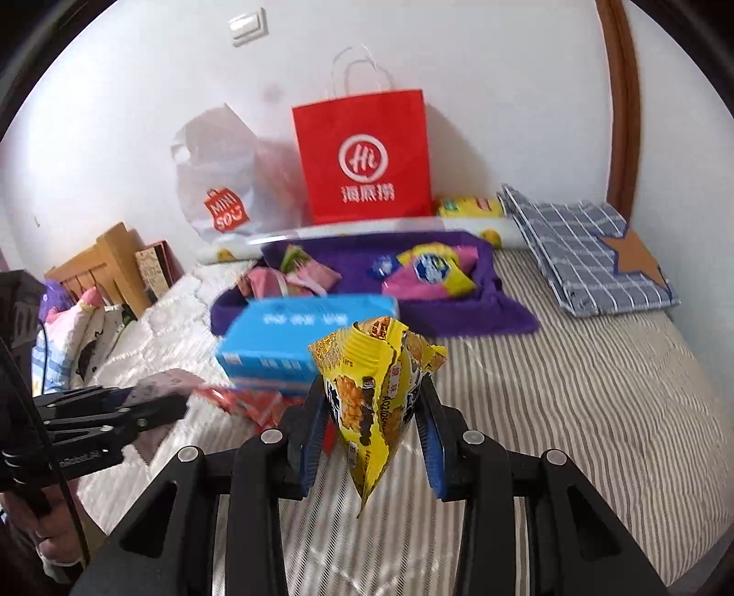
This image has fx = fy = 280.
Which is closer: the spot at pixel x=298, y=220, the spot at pixel x=455, y=358?
From the camera's viewpoint, the closer of the spot at pixel x=298, y=220 and the spot at pixel x=455, y=358 is the spot at pixel x=455, y=358.
Looking at this photo, is the spot at pixel x=236, y=379 or the spot at pixel x=349, y=277 farther from where the picture was taken?
Of the spot at pixel x=236, y=379 and the spot at pixel x=349, y=277, the more distant from the viewpoint is the spot at pixel x=349, y=277.
What's the depth to the spot at pixel x=358, y=300?
The picture puts the spot at pixel x=358, y=300 at a depth of 0.254 meters.
Which is closer to where the photo was taken from, the spot at pixel x=199, y=299 or the spot at pixel x=384, y=488?
Of the two, the spot at pixel x=199, y=299 and the spot at pixel x=384, y=488, the one nearest the camera is the spot at pixel x=384, y=488.
Measure the straight-line distance from the spot at pixel x=349, y=277 to the spot at pixel x=298, y=220.
Straight-line distance, the spot at pixel x=349, y=277 to the spot at pixel x=298, y=220: 0.225 meters.
